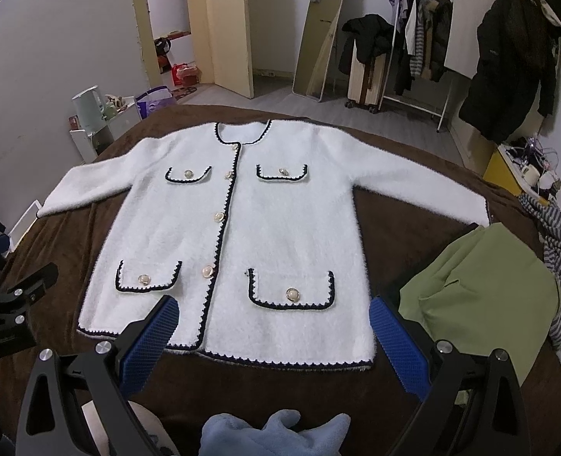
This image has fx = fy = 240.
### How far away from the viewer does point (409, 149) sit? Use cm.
Approx. 58.0 centimeters

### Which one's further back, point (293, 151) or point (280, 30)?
Point (280, 30)

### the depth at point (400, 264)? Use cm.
Approx. 37.0 centimeters

